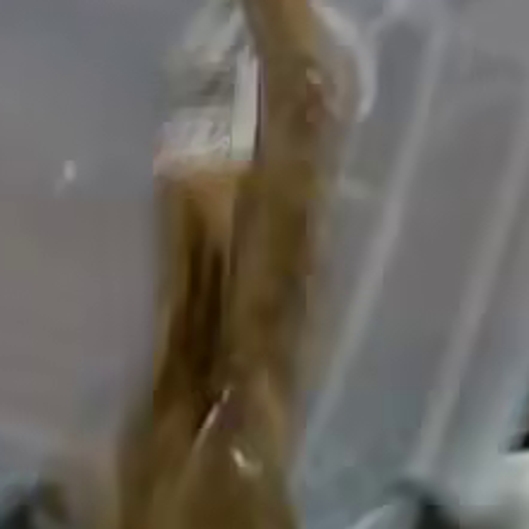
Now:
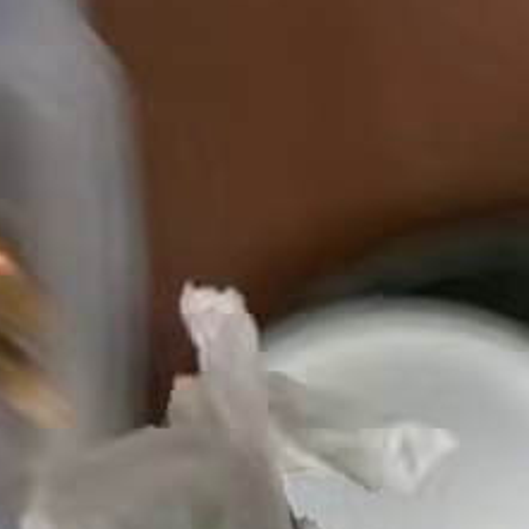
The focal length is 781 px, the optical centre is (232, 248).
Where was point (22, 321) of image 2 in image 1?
[228, 297]
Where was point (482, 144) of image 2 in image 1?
out of view
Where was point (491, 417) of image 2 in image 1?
out of view
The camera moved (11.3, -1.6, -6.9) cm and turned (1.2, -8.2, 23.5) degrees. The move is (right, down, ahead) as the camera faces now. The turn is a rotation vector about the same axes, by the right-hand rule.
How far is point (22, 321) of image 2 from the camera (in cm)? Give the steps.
In image 1: (228, 297)
Lens distortion: small
Without the rotation = (228, 297) rotated by (-1.2, 8.2, -23.5) degrees = (361, 288)
Parallax in x = 361 - 22 = 339 px
Pixels from centre = 361 - 232 = 129 px
Depth = (focal length * move right - pixels from centre * move ahead) / parallax = (781 * 11.3 - 129 * (-6.9)) / 339 = (8825.3 - (-890.1)) / 339 = 9715.4 / 339 = 28.7 cm
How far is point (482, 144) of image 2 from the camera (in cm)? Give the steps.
In image 1: out of view, so can't triangulate
Depth by eye ≈ 29.3 cm
